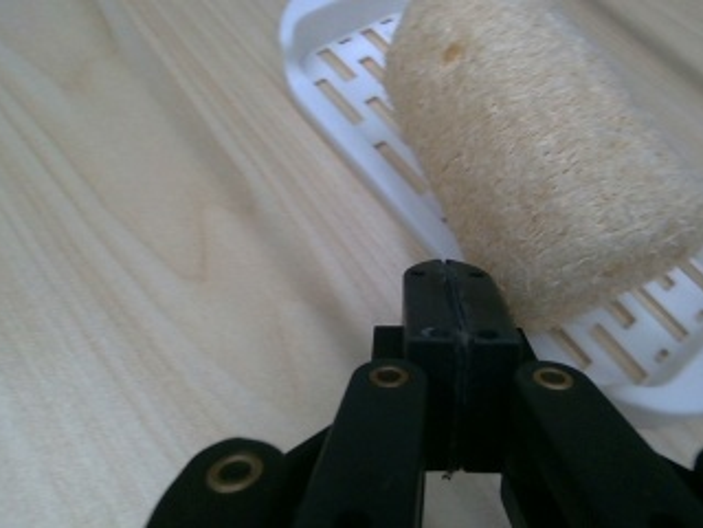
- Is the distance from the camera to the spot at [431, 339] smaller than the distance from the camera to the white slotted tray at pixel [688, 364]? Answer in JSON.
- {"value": true}
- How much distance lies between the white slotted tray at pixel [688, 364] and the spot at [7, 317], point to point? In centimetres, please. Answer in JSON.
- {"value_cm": 16}
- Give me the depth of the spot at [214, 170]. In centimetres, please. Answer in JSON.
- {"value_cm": 14}
